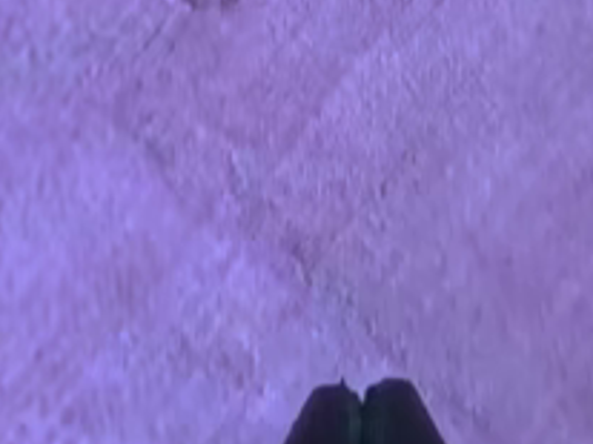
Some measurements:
- From where this photo was taken, how far away is the spot at (144, 282)? Roughly is fine.
- 31 centimetres
- What's the camera's distance to the spot at (170, 307)? Roughly is fine.
- 31 centimetres
- What's the depth of the spot at (282, 44) in this frame? Roughly is fine.
- 30 centimetres
- Find the depth of the spot at (299, 127). Roughly is fine.
- 30 centimetres
- How far does the spot at (299, 127) sit from the spot at (328, 67)? Roughly is fine.
- 2 centimetres
- the camera and the spot at (396, 213) less than 20 centimetres apart? Answer yes or no.
- no
- From where this photo was taken, how far away is the spot at (388, 150)? Roughly is fine.
- 29 centimetres
- Compute the norm of the vector from the spot at (282, 44) to the spot at (388, 150). Roughly is fine.
- 5 centimetres
